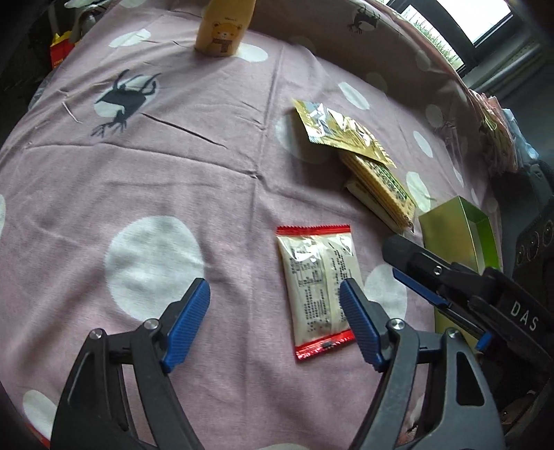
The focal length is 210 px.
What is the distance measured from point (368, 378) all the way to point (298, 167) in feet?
0.669

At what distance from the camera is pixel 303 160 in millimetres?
198

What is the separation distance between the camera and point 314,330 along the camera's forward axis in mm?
136

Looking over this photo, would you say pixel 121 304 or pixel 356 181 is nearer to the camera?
pixel 121 304

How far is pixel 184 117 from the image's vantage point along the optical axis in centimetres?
16.0

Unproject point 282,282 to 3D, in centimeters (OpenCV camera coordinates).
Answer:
(0.3, 3.9, 14.7)

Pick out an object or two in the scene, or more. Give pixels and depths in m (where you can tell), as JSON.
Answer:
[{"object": "green box", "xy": [461, 235]}, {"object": "packet", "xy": [319, 284], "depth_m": 0.145}]

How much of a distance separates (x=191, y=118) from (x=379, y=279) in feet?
0.754

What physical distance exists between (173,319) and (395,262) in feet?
0.381

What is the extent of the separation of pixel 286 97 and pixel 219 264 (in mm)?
209

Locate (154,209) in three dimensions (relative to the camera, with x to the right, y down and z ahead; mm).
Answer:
(-84, -12, 128)

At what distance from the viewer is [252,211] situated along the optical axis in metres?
0.157

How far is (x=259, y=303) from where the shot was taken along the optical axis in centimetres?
13.5

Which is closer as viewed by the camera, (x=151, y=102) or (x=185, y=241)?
(x=185, y=241)

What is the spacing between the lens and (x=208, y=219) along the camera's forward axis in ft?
0.465

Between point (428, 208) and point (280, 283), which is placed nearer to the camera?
point (280, 283)

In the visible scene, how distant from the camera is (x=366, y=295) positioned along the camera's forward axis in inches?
6.68

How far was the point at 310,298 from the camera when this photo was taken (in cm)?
14.0
